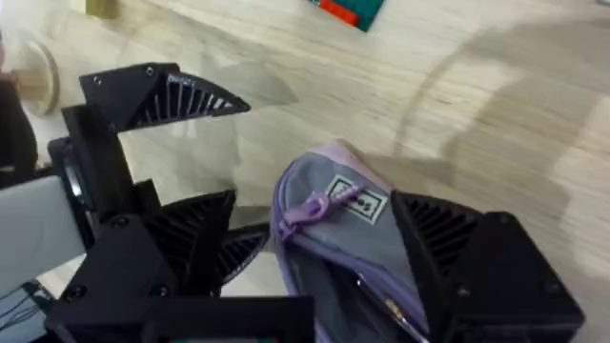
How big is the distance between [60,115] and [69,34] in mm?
112

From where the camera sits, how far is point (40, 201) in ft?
0.715

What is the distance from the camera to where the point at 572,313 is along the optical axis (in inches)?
4.78

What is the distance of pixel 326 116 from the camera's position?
11.70 inches

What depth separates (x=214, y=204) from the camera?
0.597ft

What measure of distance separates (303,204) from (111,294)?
0.427ft

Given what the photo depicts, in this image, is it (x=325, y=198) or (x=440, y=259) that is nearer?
(x=440, y=259)

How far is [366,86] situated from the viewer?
0.277 metres

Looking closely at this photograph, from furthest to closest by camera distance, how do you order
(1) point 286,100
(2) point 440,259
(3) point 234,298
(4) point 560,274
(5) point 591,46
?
(1) point 286,100, (4) point 560,274, (5) point 591,46, (2) point 440,259, (3) point 234,298

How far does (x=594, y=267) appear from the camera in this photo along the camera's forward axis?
22.5 centimetres

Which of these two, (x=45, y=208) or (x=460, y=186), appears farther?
(x=460, y=186)

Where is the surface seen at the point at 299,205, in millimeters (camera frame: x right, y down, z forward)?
(-7, 26, 237)

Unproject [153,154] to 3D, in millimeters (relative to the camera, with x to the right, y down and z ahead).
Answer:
(-181, -14, 407)

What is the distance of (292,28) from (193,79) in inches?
4.23

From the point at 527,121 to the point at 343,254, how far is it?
150mm

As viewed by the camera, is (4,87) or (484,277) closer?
(484,277)

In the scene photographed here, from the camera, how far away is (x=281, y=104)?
316 mm

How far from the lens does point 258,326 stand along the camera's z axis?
11.3cm

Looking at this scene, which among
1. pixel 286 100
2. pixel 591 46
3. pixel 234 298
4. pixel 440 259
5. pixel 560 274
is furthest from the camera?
pixel 286 100

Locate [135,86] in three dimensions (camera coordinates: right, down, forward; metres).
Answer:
(-0.112, -0.052, 0.224)

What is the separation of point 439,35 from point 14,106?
314mm

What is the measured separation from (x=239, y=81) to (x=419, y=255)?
24.2 cm

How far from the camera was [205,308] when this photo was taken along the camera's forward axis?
0.385 ft
